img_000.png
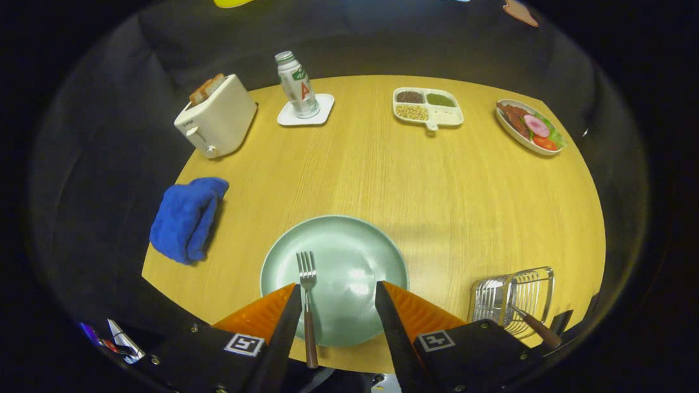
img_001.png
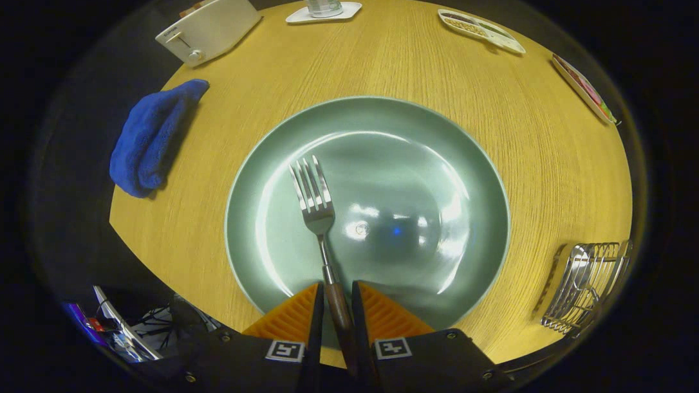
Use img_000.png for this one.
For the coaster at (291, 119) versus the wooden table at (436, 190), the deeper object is the coaster.
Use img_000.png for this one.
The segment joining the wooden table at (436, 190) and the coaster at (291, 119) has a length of 384 mm.
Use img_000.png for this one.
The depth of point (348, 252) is 284 mm.
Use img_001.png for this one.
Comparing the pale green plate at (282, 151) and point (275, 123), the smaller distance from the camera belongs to the pale green plate at (282, 151).
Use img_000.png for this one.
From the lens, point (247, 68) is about 532 mm away.
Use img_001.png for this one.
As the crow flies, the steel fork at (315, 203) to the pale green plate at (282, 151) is 56 mm.
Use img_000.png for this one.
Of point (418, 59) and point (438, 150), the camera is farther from point (418, 59).
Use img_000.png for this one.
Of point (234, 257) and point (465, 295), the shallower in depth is point (465, 295).
